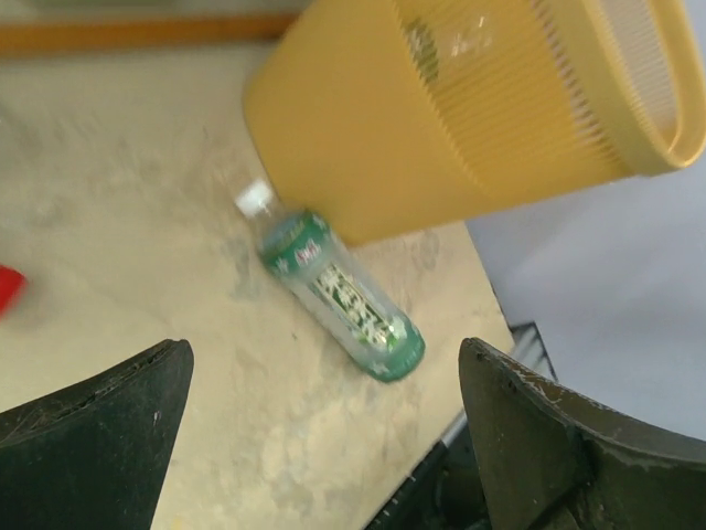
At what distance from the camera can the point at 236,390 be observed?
0.384 metres

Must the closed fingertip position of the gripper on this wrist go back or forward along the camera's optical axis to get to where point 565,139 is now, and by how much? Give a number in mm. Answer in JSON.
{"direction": "forward", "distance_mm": 117}

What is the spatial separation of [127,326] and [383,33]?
265 mm

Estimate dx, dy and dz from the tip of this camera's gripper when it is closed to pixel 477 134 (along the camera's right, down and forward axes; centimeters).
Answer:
(8.5, -10.5, 14.3)

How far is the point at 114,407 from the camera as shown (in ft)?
0.315

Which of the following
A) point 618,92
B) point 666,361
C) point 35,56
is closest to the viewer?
point 618,92

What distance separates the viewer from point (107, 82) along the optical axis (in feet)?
1.193

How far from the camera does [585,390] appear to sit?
0.702 meters

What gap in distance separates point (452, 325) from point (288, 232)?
0.953 feet

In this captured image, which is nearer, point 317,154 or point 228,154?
point 317,154

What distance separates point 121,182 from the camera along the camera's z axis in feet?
1.169

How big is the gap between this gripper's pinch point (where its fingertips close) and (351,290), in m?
0.260

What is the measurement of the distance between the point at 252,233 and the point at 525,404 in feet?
1.171

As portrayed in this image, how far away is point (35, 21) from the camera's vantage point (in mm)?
317

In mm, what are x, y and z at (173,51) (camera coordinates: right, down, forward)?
(-155, -184, 407)

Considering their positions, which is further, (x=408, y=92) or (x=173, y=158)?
(x=173, y=158)

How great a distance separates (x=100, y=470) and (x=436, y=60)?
0.887 ft

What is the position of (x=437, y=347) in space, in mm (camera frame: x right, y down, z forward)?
(100, 97, 563)

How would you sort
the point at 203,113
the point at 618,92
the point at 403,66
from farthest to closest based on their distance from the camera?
the point at 203,113 → the point at 403,66 → the point at 618,92

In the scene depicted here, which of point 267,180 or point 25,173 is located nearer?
point 25,173

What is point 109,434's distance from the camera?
9.4cm

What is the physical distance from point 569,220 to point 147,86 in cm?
51.6

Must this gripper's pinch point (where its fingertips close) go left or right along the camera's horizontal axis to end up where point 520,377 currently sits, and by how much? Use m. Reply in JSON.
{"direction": "right", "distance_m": 0.047}

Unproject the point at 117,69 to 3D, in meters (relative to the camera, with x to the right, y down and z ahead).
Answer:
(-0.186, -0.154, 0.371)

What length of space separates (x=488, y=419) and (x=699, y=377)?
632mm

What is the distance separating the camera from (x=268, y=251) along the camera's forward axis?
394 millimetres

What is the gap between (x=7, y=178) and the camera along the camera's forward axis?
0.306 m
